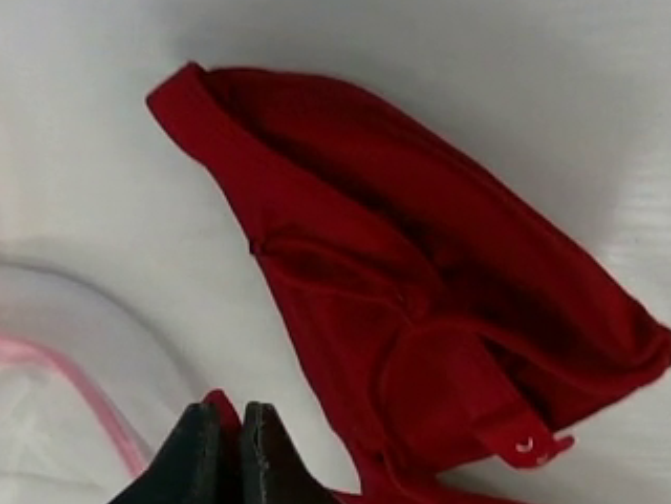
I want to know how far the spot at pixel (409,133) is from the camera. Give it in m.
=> About 0.212 m.
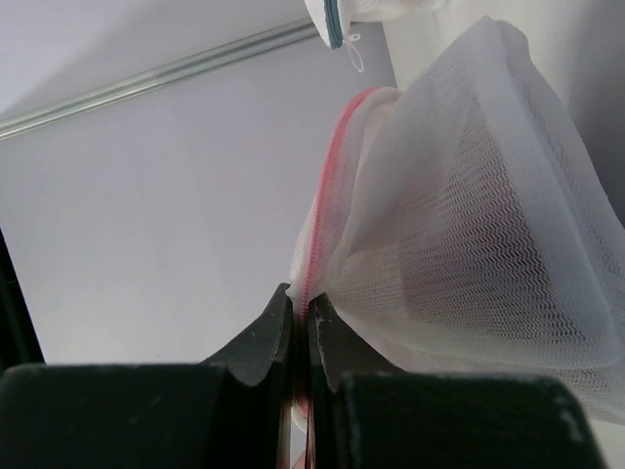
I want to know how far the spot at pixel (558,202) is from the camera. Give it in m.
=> About 0.129 m.
